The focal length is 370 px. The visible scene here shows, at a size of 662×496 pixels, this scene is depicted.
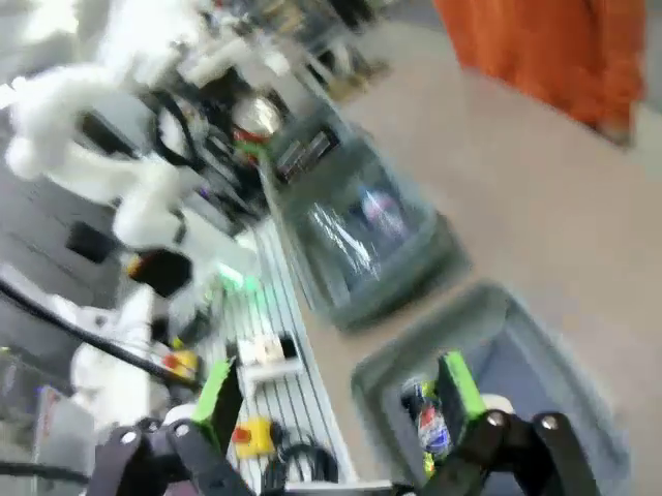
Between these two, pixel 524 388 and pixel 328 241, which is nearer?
pixel 524 388

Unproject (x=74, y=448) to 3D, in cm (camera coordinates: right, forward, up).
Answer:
(-75.9, 81.1, -56.4)

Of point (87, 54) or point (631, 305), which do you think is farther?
point (87, 54)

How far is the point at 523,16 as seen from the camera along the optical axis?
0.509m

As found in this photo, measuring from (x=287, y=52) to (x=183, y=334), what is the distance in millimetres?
1827

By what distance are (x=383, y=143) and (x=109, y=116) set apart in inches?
178.79

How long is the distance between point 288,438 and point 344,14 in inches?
181.39

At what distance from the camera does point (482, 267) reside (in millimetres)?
500

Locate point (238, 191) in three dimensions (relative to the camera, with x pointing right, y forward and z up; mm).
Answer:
(-660, 2548, 469)

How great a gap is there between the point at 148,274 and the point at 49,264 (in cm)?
185.1

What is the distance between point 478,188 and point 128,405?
101.2cm

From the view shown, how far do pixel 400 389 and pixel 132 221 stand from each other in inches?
27.62

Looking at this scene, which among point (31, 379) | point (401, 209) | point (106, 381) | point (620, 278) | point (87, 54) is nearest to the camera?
point (620, 278)

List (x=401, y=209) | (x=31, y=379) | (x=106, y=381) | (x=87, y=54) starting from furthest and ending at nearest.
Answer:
(x=87, y=54) → (x=31, y=379) → (x=106, y=381) → (x=401, y=209)

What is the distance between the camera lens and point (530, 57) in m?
0.577

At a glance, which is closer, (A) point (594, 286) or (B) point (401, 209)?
(A) point (594, 286)

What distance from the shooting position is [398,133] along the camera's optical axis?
77.7 cm

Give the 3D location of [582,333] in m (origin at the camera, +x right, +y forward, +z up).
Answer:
(0.300, 0.370, -0.090)

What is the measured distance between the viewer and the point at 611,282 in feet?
1.227

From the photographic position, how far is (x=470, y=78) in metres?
0.750

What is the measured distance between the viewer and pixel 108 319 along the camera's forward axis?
1.174 m

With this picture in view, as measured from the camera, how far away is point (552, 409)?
34.3 cm

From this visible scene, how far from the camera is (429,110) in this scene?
0.765 meters
